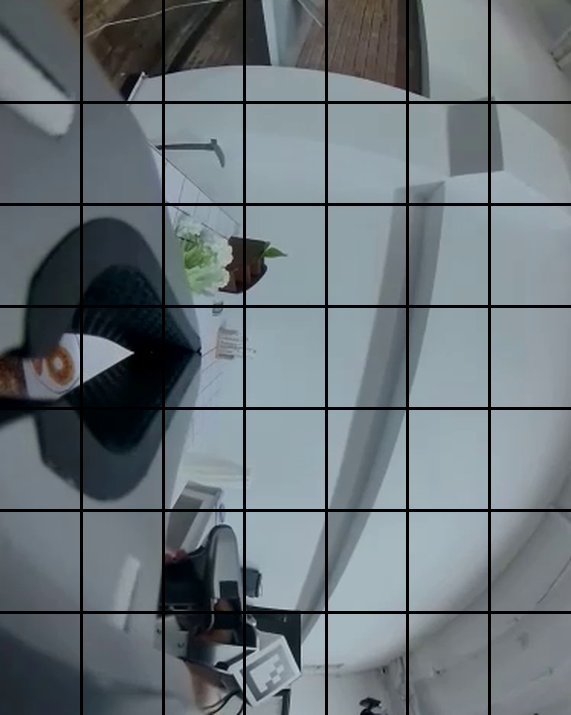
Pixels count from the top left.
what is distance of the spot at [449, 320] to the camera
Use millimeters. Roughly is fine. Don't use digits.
Seven hundred seventeen millimetres.
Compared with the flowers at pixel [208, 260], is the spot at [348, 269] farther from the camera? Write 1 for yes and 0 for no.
1
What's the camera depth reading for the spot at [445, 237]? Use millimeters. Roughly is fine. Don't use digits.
Six hundred fifty-nine millimetres.
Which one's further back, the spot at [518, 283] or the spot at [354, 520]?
The spot at [354, 520].
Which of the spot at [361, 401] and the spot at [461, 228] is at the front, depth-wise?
The spot at [461, 228].
